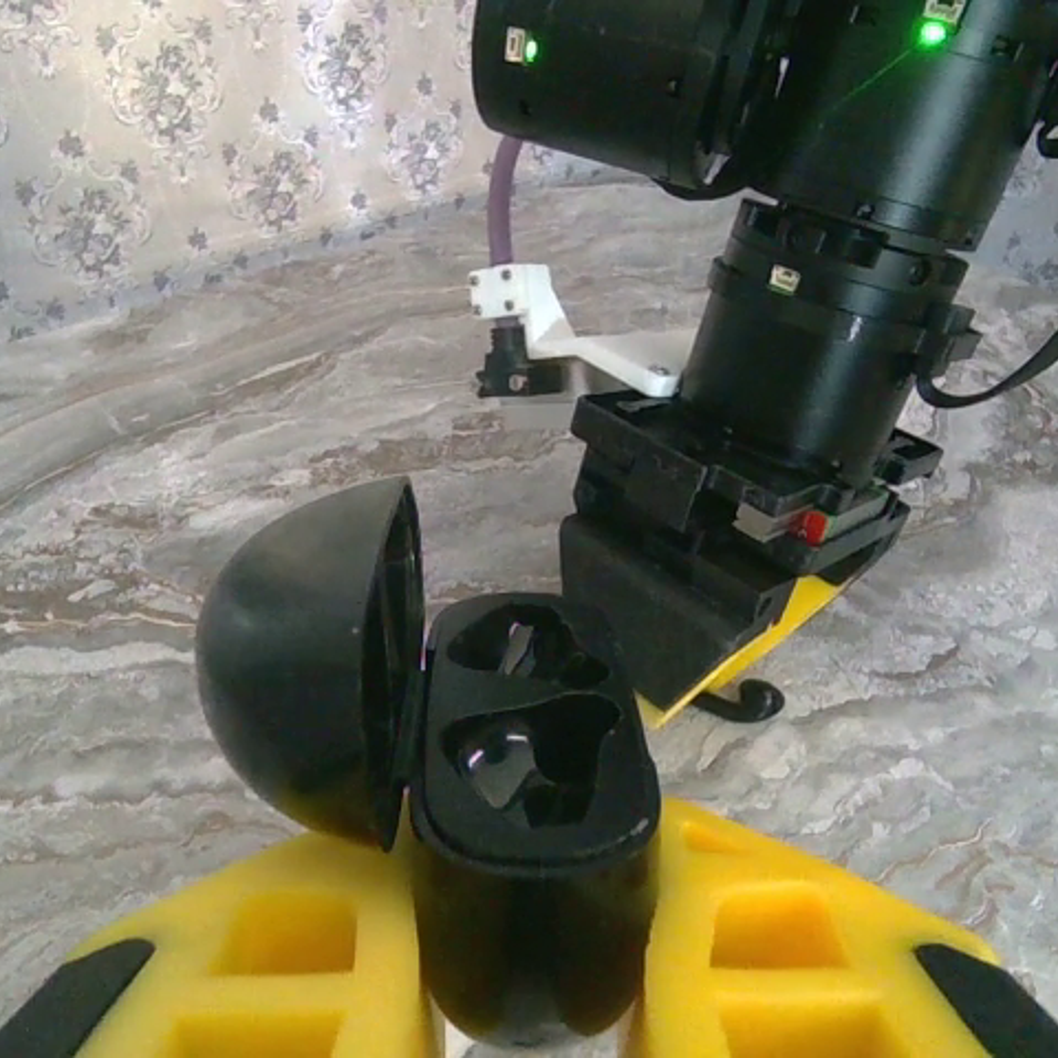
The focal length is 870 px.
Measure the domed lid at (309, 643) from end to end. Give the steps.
Real size: about 2.8 cm
Endpoints: (296, 818), (320, 500)
Apparent size = sqrt((320 - 296)^2 + (818 - 500)^2) = 319 px
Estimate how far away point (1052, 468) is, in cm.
41.2
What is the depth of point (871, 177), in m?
0.18
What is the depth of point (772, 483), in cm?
19.7
